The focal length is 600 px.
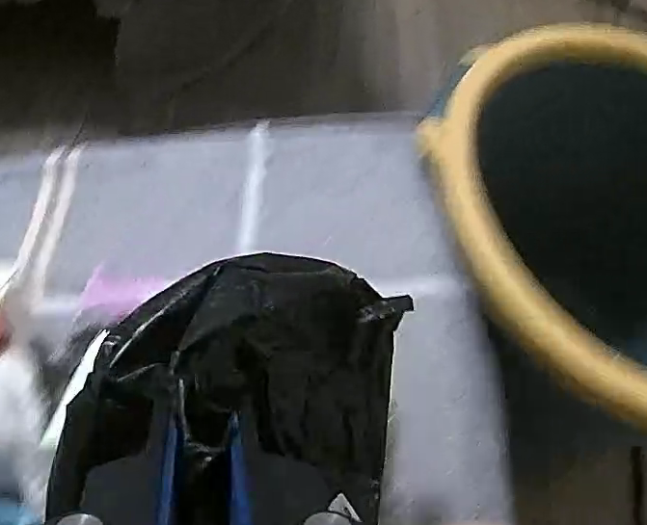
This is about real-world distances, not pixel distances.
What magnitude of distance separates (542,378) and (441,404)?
50 millimetres

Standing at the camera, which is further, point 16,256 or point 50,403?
point 16,256

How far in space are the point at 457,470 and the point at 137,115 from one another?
1.962ft

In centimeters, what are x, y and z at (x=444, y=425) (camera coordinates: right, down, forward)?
(5.5, 7.1, 25.2)

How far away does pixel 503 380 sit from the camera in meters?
0.27

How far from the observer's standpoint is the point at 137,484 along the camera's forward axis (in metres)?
0.09

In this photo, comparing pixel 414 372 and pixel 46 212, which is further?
pixel 46 212

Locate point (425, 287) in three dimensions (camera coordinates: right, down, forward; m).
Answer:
(0.050, 0.012, 0.287)

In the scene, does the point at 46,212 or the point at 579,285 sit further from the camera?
the point at 579,285

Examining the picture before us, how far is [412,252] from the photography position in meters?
0.30

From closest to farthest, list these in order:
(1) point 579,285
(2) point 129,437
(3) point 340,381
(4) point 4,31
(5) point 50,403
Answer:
(2) point 129,437, (3) point 340,381, (5) point 50,403, (1) point 579,285, (4) point 4,31

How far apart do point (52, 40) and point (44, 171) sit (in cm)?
58.3

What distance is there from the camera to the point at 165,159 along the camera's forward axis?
1.117ft

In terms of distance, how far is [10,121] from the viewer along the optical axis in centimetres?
70.1

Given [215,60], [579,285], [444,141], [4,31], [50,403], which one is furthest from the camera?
[4,31]

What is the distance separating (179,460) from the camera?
100 mm

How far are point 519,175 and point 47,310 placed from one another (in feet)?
1.11

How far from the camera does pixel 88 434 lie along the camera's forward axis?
113mm

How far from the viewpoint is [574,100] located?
374 millimetres

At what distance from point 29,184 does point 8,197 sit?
0.054 feet

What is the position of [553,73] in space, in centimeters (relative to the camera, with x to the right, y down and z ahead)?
(15.5, -12.1, 35.5)

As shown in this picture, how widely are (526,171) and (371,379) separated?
333 millimetres

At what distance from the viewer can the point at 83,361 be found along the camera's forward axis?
253mm
